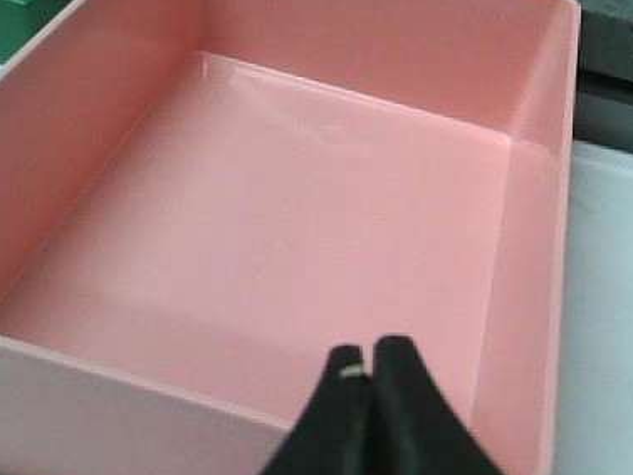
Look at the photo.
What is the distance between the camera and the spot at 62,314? around 38.5cm
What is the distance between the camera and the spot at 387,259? around 43.6cm
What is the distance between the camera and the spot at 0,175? around 36.2cm
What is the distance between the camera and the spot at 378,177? around 48.1cm
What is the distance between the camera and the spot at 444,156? around 50.4cm
